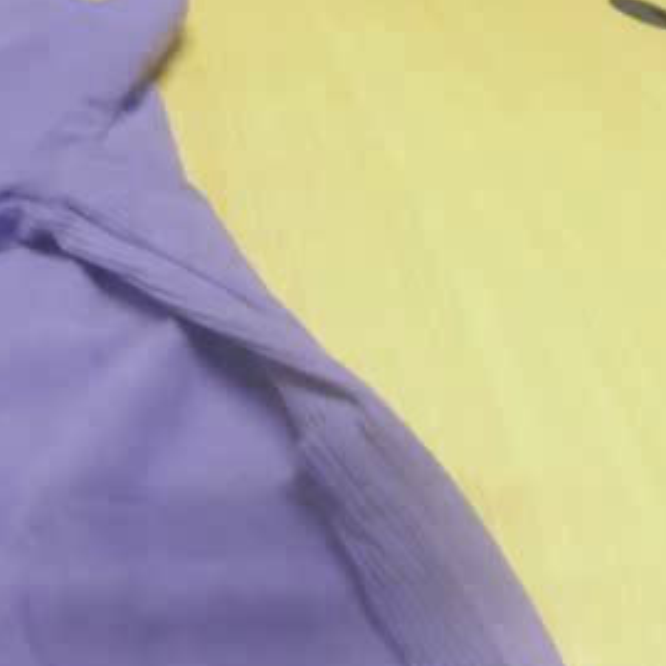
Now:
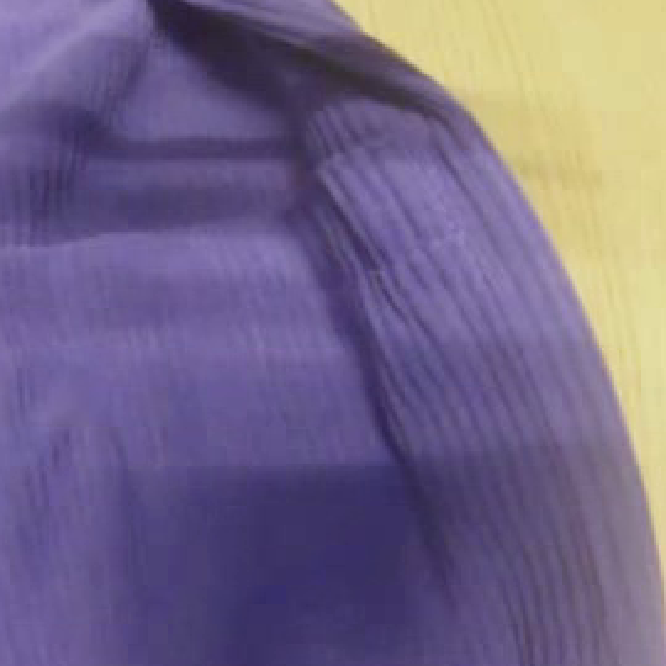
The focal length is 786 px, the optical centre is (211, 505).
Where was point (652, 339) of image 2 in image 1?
[558, 526]
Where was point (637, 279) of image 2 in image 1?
[543, 486]
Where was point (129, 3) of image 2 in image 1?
[170, 329]
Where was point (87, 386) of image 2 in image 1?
[173, 595]
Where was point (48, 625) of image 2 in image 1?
out of view
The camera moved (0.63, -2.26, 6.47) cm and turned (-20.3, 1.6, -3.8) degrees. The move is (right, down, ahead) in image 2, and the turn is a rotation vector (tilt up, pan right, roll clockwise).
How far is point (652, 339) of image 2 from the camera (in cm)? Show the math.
Same point in image 1: (558, 526)
Lens distortion: too large to triangulate
Estimated depth ≈ 13.9 cm
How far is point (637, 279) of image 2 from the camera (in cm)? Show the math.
Same point in image 1: (543, 486)
Lens distortion: too large to triangulate
Estimated depth ≈ 14.0 cm
